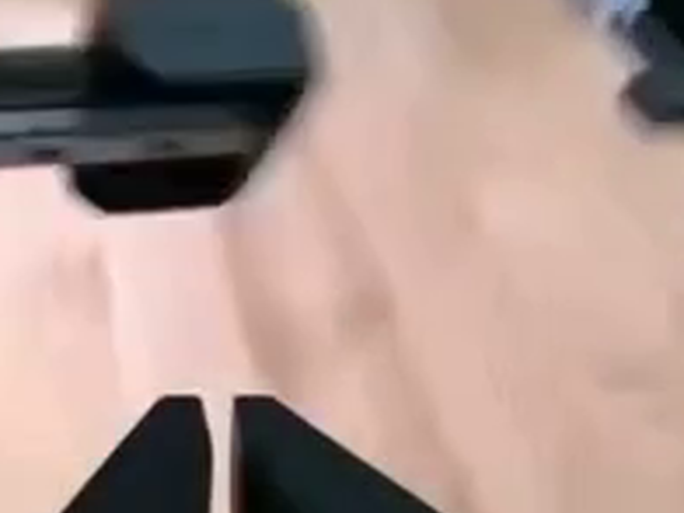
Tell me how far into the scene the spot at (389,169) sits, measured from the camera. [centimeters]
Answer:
About 44.0 cm.
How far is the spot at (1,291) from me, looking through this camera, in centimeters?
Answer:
The spot at (1,291) sits about 36.8 cm away.
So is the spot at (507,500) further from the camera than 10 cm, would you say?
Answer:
yep
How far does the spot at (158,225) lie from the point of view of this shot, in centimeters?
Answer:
Roughly 40.3 cm.
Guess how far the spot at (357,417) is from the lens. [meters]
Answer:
It's 0.349 m away.
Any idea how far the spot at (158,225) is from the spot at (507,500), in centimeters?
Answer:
I'd say 15.4 cm.
